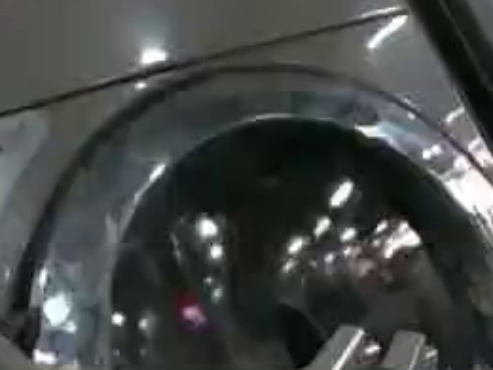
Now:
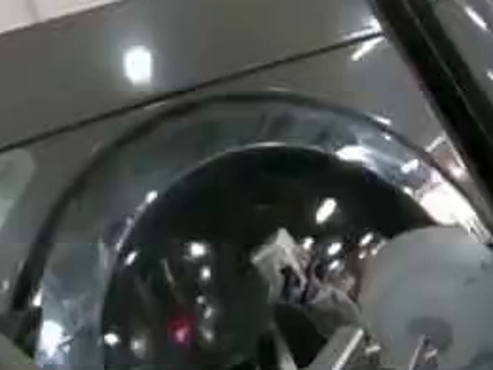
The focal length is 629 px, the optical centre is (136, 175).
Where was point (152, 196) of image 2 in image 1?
[165, 165]
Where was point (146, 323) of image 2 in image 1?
[154, 302]
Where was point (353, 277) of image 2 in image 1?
[369, 264]
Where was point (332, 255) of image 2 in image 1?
[346, 240]
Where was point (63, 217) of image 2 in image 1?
[73, 182]
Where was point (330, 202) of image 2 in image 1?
[348, 183]
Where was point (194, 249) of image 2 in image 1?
[204, 226]
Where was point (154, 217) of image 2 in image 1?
[166, 188]
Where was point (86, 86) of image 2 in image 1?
[101, 50]
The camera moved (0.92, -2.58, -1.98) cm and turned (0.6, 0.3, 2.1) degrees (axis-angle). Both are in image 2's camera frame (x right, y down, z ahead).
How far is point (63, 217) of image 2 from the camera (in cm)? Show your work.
In image 1: (73, 182)
Lens distortion: small
With the camera's turn undone = (73, 182) rotated by (-0.6, -0.3, -2.1) degrees = (70, 191)
Shift in y = 191 - 217 = -26 px
Pixels from centre = 191 - 175 = 16 px
Depth = (focal length × move down - pixels from centre × move ahead) / shift = (629 × (-2.58) - 16 × (-1.98)) / (-26) = (-1622.82 - (-31.68)) / (-26) = -1591.14 / (-26) = 61.2 cm
